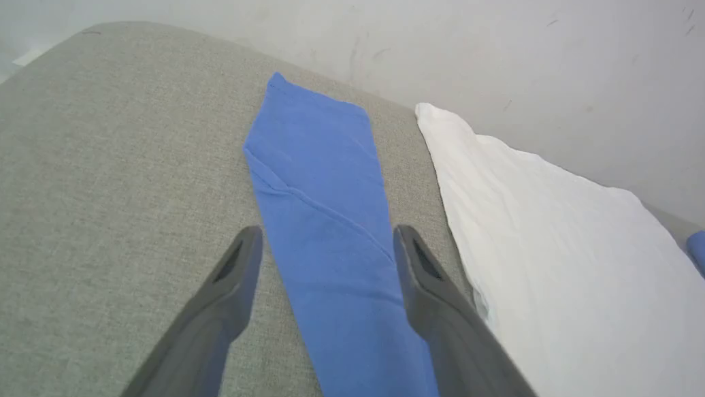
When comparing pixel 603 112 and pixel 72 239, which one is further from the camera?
pixel 603 112

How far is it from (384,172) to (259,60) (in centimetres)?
20.5

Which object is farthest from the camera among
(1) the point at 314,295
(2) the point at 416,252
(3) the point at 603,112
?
(3) the point at 603,112

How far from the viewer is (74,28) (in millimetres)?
500

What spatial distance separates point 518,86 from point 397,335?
0.473 m

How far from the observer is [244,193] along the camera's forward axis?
0.229 meters

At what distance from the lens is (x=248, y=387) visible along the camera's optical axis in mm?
163

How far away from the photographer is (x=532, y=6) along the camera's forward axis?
16.82 inches

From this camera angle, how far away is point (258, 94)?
0.308 metres

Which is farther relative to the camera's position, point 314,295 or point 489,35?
point 489,35

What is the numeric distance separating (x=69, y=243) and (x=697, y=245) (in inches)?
25.18

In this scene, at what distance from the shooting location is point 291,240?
0.212 m

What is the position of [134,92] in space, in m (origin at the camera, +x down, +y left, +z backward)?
(-0.086, 0.178, -0.261)

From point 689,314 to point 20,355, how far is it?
48.9 centimetres

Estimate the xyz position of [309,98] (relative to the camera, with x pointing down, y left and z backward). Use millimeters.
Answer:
(-97, 43, -321)

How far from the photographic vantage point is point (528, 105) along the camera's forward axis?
54.1cm

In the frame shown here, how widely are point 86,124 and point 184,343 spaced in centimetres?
24.0

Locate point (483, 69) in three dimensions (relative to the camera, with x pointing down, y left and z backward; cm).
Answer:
(-19.4, -19.5, -49.9)

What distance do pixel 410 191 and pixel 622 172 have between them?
580 millimetres

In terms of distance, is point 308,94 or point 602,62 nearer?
point 308,94

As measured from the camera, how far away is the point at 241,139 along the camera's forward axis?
0.853ft

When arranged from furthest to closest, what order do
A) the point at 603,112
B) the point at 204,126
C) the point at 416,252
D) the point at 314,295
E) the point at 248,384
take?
1. the point at 603,112
2. the point at 204,126
3. the point at 314,295
4. the point at 248,384
5. the point at 416,252

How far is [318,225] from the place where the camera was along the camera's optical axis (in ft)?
0.730
